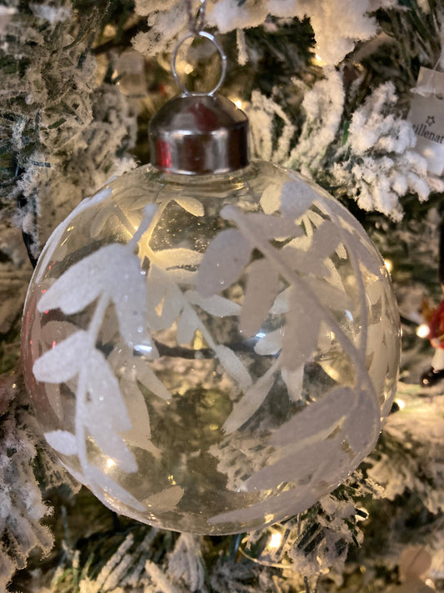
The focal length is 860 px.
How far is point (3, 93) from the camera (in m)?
0.214
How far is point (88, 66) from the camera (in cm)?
23.0
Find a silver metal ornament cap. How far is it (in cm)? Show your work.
Pixel: (198, 129)
Endpoints: (198, 174), (202, 31)
Size in the image = √((202 − 198)² + (174 − 31)²) = 143 px
Real size ≈ 3.0 cm
Depth = focal length × real size / size in the image = 860 × 3.0 / 143 = 18.0 cm
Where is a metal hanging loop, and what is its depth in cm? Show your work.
Pixel: (221, 54)
Endpoints: (196, 93), (202, 31)
Size in the image = √((202 − 196)² + (93 − 31)²) = 62 px
Real size ≈ 1.3 cm
Depth = focal length × real size / size in the image = 860 × 1.3 / 62 = 18.0 cm
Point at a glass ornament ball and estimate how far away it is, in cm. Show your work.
Pixel: (209, 348)
Endpoints: (22, 351), (399, 344)
Size in the image = √((399 − 22)² + (351 − 344)²) = 377 px
Real size ≈ 8.3 cm
Depth = focal length × real size / size in the image = 860 × 8.3 / 377 = 18.9 cm
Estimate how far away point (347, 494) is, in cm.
27.4
